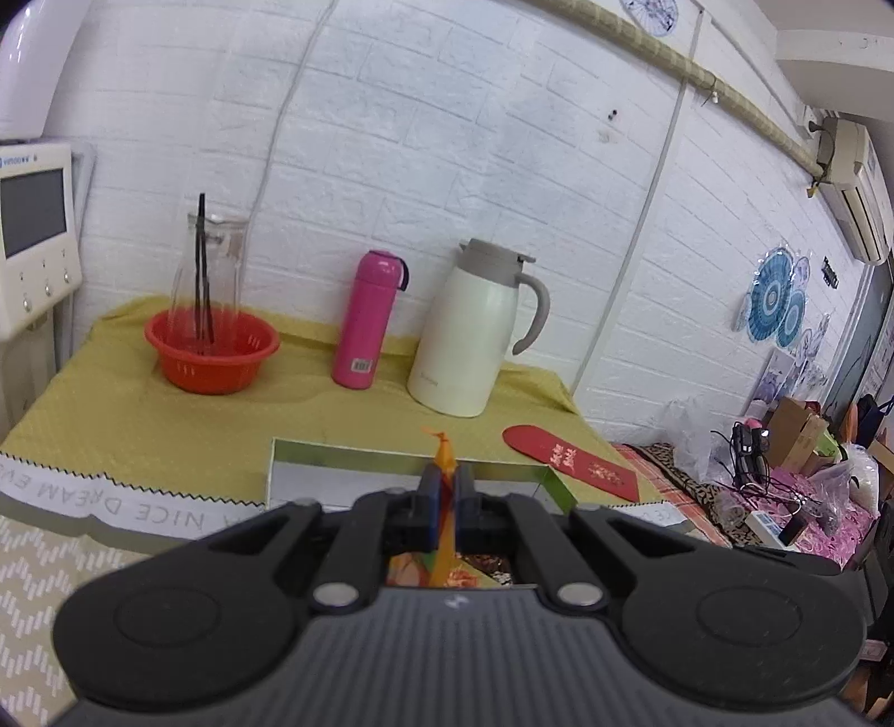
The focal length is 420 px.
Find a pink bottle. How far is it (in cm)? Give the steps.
Position in the image: (383, 273)
Endpoints: (343, 385), (391, 253)
Size in pixels = sqrt((391 - 343)^2 + (385 - 253)^2) = 140 px
Physical size: about 20.1 cm
Distance from the camera = focal length * physical size / size in pixels = 420 * 20.1 / 140 = 60.3 cm
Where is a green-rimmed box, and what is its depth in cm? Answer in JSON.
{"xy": [333, 475], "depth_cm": 34.2}
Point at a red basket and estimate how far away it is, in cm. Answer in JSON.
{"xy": [200, 374], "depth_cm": 41.3}
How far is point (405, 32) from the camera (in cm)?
45.9
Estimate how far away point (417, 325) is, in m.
0.68
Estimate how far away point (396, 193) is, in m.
0.58
